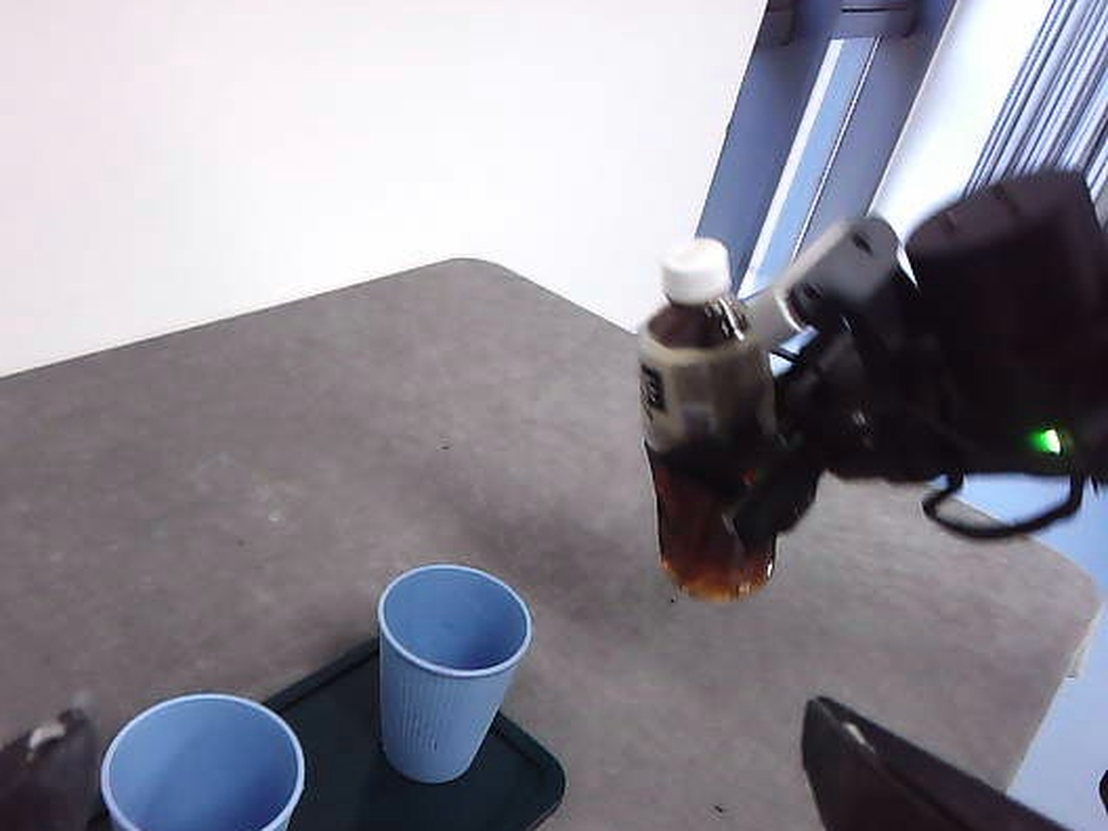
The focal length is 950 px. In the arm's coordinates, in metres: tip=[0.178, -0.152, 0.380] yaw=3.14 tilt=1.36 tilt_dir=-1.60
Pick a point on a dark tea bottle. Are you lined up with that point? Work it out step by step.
Dark tea bottle: at (704, 429)
Where the gripper would land, going straight down: below the picture
Gap right in the picture ≈ 0.145 m
Gap up in the picture ≈ 0.343 m
Picture right, in the arm's axes = (cos(yaw), sin(yaw)) = (cos(3.14), sin(3.14)) = (-1.000, 0.002)
Picture up, in the arm's axes = (-sin(yaw), cos(yaw)) = (-0.002, -1.000)
Move = gap right × picture right + gap up × picture up = 0.145 × (-1.000, 0.002) + 0.343 × (-0.002, -1.000) = (-0.146, -0.343) m
Goal = tip + move = (0.178, -0.152) + (-0.146, -0.343) = (0.032, -0.495) m
Length of the move = √((-0.146)² + (-0.343)²) = 0.373 m
Lined up (within 0.02 m)? 0.373 ≥ 0.02, so no
